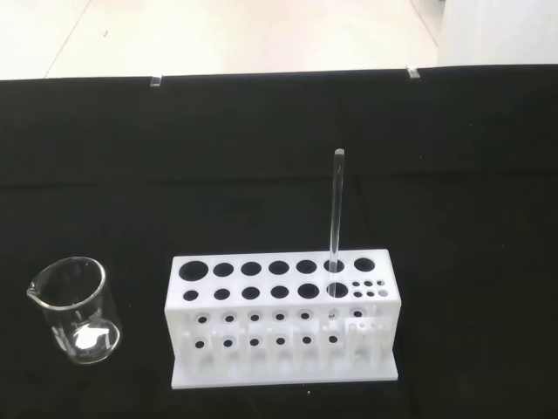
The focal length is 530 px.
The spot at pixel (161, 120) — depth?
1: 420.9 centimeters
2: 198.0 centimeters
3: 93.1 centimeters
3
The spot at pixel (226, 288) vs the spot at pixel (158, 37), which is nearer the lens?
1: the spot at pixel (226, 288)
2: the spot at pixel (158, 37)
1
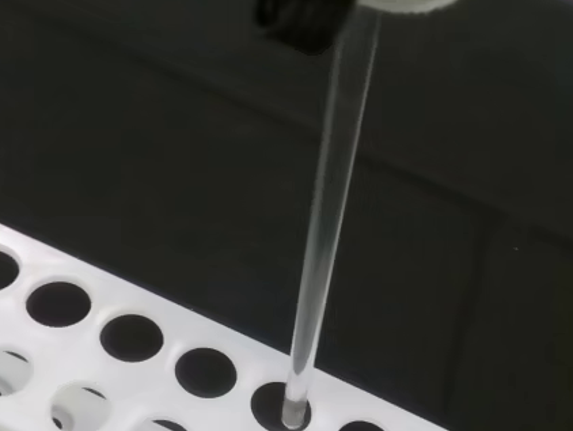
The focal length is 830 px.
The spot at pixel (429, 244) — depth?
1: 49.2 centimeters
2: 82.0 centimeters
1
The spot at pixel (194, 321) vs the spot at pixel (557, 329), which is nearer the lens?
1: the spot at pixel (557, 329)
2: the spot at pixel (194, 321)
2
